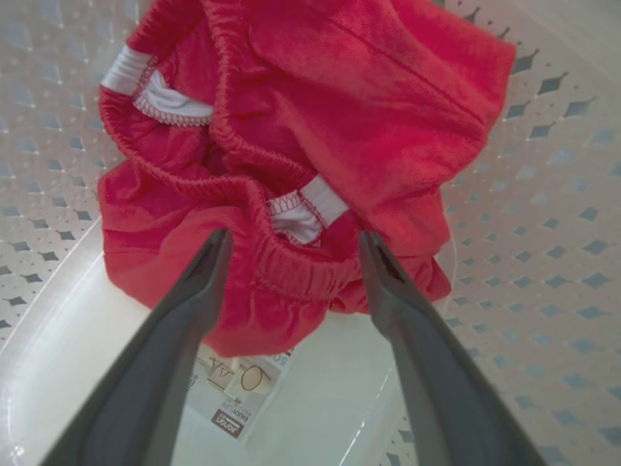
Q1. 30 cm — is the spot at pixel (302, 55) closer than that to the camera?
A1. Yes

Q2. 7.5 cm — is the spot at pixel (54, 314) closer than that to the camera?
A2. No

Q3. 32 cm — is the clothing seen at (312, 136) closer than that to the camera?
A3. Yes

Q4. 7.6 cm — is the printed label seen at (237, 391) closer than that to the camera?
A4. No

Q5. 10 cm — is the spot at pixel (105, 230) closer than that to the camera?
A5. No

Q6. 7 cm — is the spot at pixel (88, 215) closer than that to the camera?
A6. No

